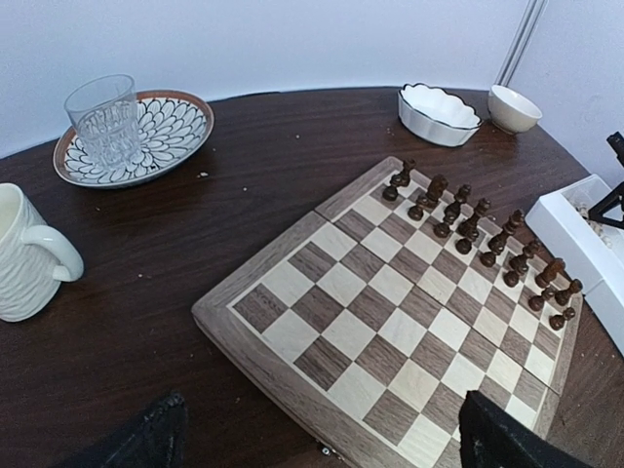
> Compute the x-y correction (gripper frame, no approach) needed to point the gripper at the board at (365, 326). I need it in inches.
right by 1.2 in and down by 2.7 in
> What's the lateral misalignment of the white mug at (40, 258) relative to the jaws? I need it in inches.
left by 9.3 in
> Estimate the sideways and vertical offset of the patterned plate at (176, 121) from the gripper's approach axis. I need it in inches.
left by 7.8 in and up by 3.0 in
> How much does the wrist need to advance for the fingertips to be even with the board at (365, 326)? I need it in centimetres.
about 13.0 cm
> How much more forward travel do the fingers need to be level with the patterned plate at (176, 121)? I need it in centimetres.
about 36.0 cm
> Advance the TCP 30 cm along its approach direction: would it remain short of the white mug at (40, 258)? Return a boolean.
false
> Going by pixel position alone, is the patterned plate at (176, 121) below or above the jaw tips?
above
